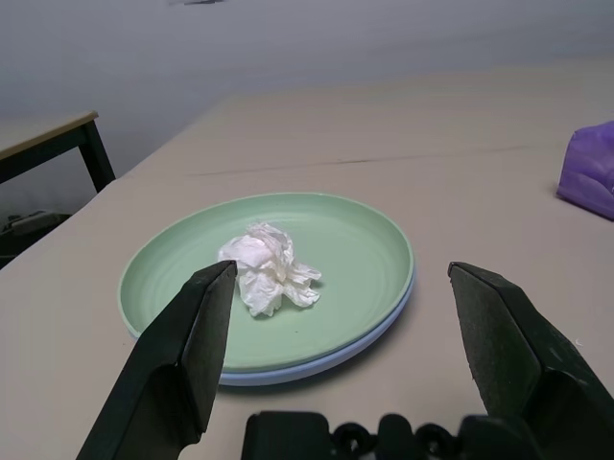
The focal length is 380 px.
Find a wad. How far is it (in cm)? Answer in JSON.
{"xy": [269, 279], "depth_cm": 22.3}
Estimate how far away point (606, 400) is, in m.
0.06
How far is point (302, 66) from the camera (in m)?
1.39
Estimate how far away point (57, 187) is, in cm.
180.9
